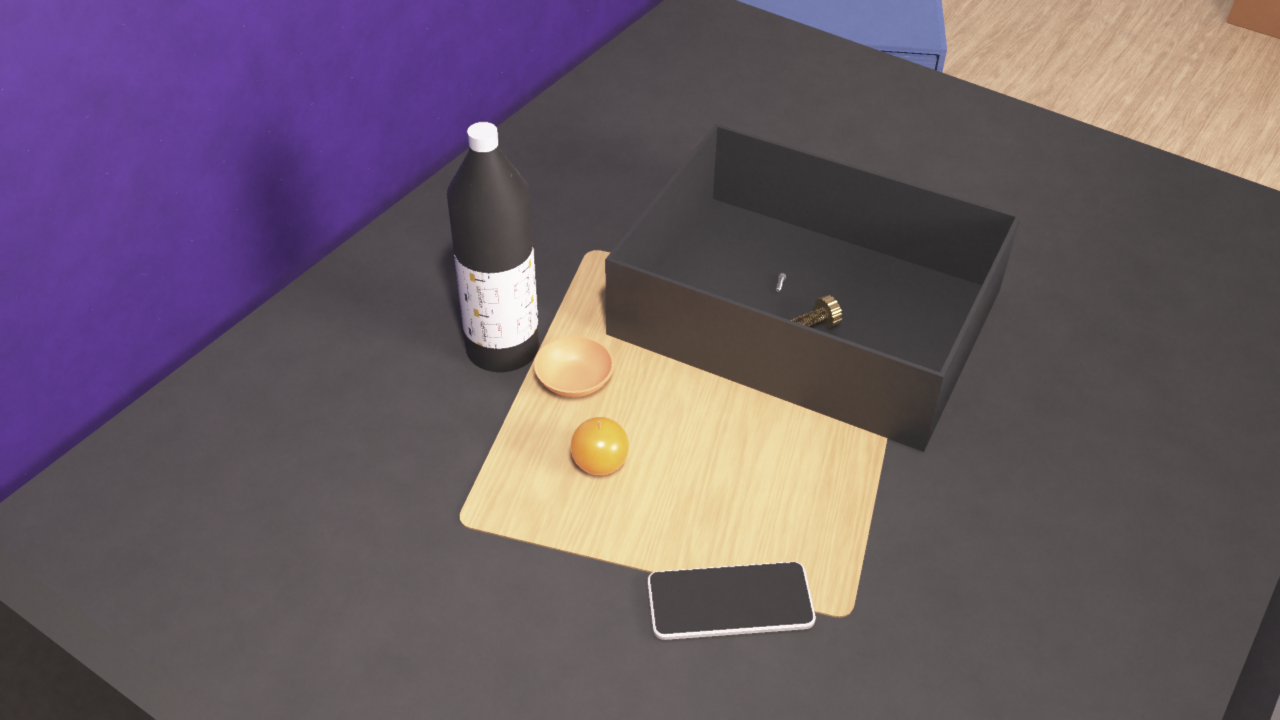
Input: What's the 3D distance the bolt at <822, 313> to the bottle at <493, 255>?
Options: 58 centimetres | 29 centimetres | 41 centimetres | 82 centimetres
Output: 41 centimetres
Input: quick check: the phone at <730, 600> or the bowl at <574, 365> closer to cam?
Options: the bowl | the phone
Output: the phone
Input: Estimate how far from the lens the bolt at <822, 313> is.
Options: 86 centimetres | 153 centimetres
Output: 153 centimetres
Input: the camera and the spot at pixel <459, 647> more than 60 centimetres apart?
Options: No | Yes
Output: Yes
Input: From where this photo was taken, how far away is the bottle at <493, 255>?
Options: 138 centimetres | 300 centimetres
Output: 138 centimetres
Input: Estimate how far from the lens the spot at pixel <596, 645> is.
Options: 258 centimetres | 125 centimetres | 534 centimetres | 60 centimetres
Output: 125 centimetres
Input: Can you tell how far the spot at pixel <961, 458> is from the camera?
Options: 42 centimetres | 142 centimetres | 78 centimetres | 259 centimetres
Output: 142 centimetres
